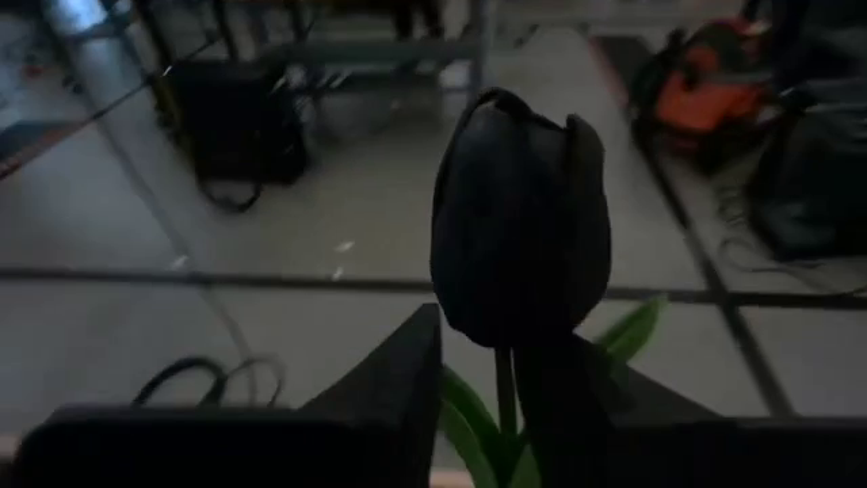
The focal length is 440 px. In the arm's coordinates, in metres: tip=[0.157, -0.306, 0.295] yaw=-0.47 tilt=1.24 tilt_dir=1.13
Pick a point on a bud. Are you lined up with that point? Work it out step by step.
Bud: pixel (523, 232)
Spot straight below the gripper: (480, 321)
Gap right in the picture ≈ 0.008 m
Gap up in the picture ≈ -0.007 m (measured parallel to the ground, though from here the point appears above the landing spot)
Picture right, in the arm's axes = (cos(yaw), sin(yaw)) = (cos(-0.47), sin(-0.47)) = (0.892, -0.453)
Picture up, in the arm's axes = (-sin(yaw), cos(yaw)) = (0.453, 0.892)
Move = gap right × picture right + gap up × picture up = 0.008 × (0.892, -0.453) + (-0.007) × (0.453, 0.892) = (0.004, -0.010) m
Goal = tip + move = (0.157, -0.306) + (0.004, -0.010) = (0.161, -0.316) m
Length of the move = √(0.004² + (-0.010)²) = 0.011 m
Lined up (within 0.02 m)? 0.011 < 0.02, so yes
